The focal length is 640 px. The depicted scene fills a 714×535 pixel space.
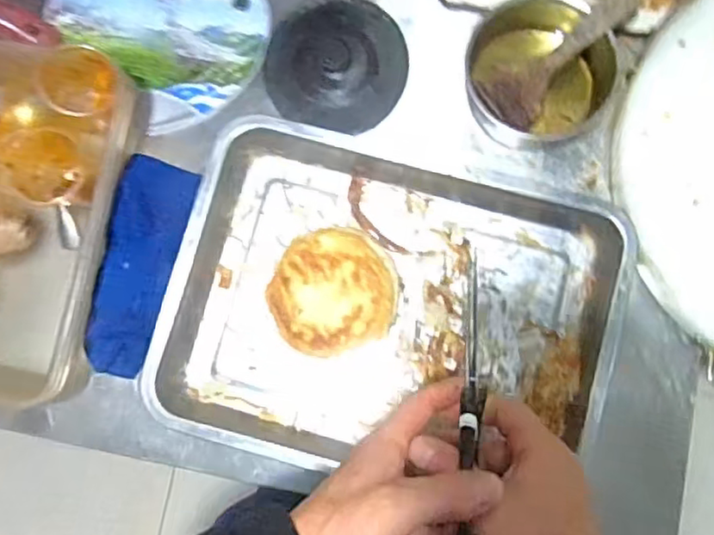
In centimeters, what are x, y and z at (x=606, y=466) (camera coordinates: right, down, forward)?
(23.0, 18.3, 58.5)

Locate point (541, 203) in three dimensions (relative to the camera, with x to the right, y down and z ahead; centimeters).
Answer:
(17.5, -6.1, 60.3)

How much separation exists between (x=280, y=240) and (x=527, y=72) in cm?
28.5

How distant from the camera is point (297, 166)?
24.82 inches

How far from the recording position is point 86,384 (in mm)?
620

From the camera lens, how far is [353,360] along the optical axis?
1.997 ft

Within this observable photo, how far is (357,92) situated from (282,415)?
32.5 cm

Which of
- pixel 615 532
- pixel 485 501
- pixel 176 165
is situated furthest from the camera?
pixel 176 165

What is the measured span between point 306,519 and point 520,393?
0.28 metres

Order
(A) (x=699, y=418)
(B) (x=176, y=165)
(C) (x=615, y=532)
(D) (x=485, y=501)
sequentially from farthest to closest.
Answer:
(A) (x=699, y=418)
(B) (x=176, y=165)
(C) (x=615, y=532)
(D) (x=485, y=501)

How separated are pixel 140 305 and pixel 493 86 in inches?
15.52

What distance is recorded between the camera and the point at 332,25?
0.63m

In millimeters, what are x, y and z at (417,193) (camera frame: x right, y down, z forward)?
(59, -73, 623)

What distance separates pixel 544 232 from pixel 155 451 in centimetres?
42.3

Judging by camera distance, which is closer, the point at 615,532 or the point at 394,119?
the point at 615,532

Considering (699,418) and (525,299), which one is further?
(699,418)

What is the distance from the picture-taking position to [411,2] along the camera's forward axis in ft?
2.14

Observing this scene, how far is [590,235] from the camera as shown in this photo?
1.973ft

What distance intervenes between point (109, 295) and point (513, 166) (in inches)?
15.90

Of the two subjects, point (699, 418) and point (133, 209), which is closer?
point (133, 209)

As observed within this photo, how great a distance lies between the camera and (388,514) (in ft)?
1.17

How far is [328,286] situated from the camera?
578mm

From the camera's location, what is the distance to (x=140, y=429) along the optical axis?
0.62 m
